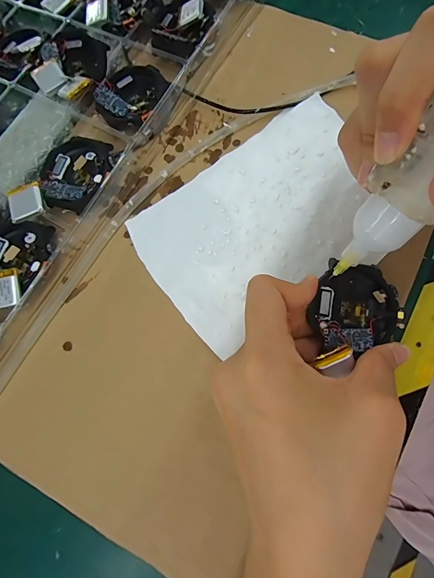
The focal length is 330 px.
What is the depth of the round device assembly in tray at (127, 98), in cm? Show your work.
Edges: (153, 66), (109, 125)
Physical size ≈ 5.5 cm
Size in the image = √((153 - 109)² + (125 - 66)²) = 74 px
Distance = focal length × physical size / size in the image = 330 × 5.5 / 74 = 24.5 cm
